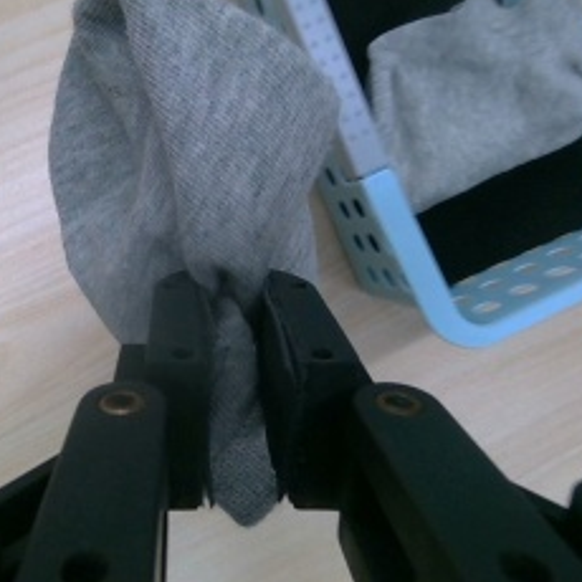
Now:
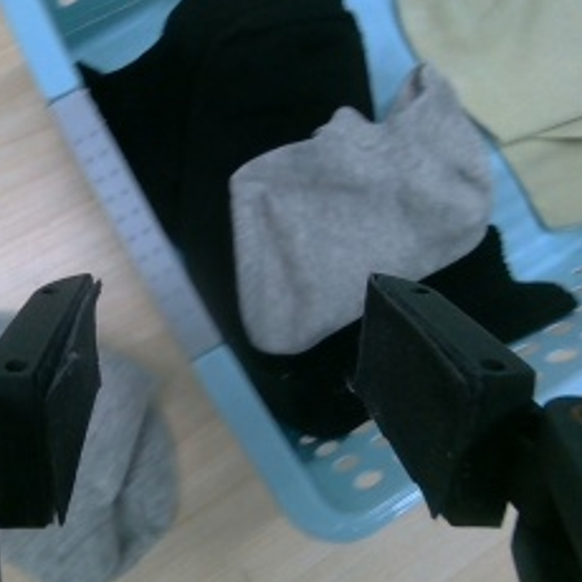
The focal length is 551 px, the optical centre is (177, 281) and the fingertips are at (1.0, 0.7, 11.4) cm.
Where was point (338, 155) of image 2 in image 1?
[475, 31]
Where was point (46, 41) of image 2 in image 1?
out of view
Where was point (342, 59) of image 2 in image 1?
out of view
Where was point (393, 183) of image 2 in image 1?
[514, 67]
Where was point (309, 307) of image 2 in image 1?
[427, 173]
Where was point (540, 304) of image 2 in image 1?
out of view
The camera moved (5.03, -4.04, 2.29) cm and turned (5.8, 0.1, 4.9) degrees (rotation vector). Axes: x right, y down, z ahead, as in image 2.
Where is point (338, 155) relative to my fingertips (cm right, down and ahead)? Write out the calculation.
In image 1: (475, 31)
Lens distortion: small
With the camera's turn undone = (475, 31) rotated by (-5.8, -0.1, -4.9) degrees = (442, 73)
Shift in x = 442 - 338 = 104 px
Pixels from centre = 442 - 177 = 265 px
Depth = (focal length * move right - pixels from centre * move ahead) / shift = (551 * 5.03 - 265 * 2.29) / 104 = (2771.53 - 606.85) / 104 = 2164.68 / 104 = 20.8 cm
Right of the camera = (x - centre x) * depth / focal length = (338 - 177) * 20.8 / 551 = 6.1 cm
Down from the camera = (y - centre y) * depth / focal length = (155 - 281) * 20.8 / 551 = -4.8 cm
Offset = (right, down, depth) - fingertips = (6.1, -4.8, 20.8) - (1.0, 0.7, 11.4) = (5.1, -5.5, 9.4) cm
Between the fingers? no
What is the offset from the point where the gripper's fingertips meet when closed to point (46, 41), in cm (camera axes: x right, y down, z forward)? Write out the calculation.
In image 1: out of view, so can't triangulate
Depth ≈ 14.7 cm
Right of the camera = (x - centre x) * depth / focal length = (46 - 177) * 14.7 / 551 = -3.5 cm
Down from the camera = (y - centre y) * depth / focal length = (41 - 281) * 14.7 / 551 = -6.4 cm
Offset = (right, down, depth) - fingertips = (-3.5, -6.4, 14.7) - (1.0, 0.7, 11.4) = (-4.5, -7.1, 3.3) cm
Between the fingers? no
